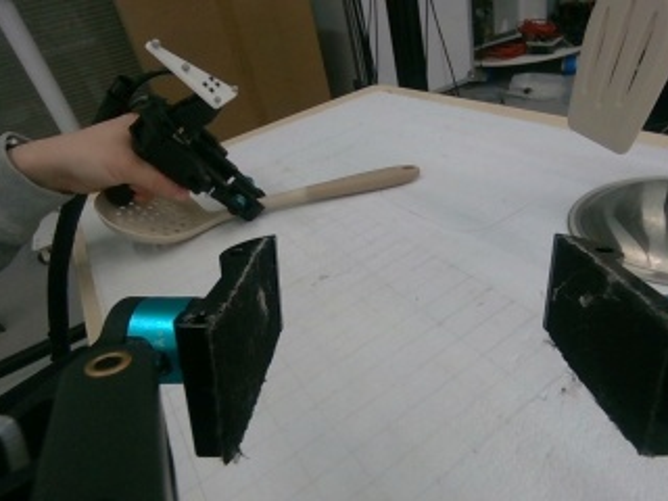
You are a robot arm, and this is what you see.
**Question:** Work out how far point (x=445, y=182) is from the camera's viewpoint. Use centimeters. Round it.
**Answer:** 45 centimeters.

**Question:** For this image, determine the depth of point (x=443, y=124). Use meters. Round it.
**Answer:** About 0.59 meters from the camera.

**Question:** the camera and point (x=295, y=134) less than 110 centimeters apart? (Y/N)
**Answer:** Y.

